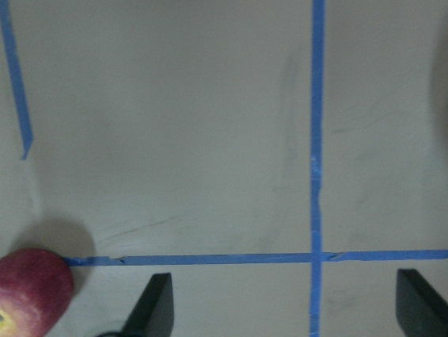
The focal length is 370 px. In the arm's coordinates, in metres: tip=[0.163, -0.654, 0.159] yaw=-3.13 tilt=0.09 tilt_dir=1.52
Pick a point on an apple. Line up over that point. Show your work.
Apple: pixel (36, 277)
Where the gripper would land: (270, 176)
Offset right in the picture ~ -0.195 m
Offset up in the picture ~ -0.072 m
Picture right, in the arm's axes = (cos(yaw), sin(yaw)) = (cos(-3.13), sin(-3.13)) = (-1.000, -0.012)
Picture up, in the arm's axes = (-sin(yaw), cos(yaw)) = (0.012, -1.000)
Move = offset right * picture right + offset up * picture up = -0.195 * (-1.000, -0.012) + (-0.072) * (0.012, -1.000) = (0.194, 0.074) m
Target = tip + move = (0.163, -0.654) + (0.194, 0.074) = (0.357, -0.580) m
Distance to move = sqrt(0.194**2 + 0.074**2) = 0.208 m
Lined up already (within 0.02 m)? 0.208 >= 0.02, so no
